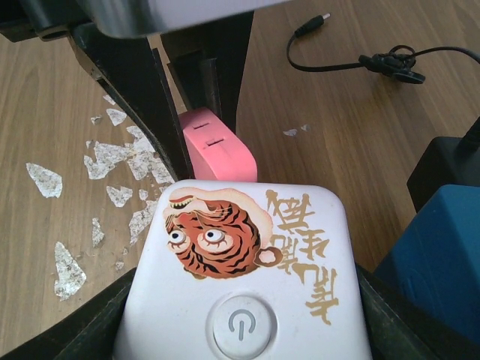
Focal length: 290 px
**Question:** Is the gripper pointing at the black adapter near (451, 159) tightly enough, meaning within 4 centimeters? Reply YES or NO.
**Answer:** NO.

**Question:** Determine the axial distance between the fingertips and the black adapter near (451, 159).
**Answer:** 4.3 centimeters.

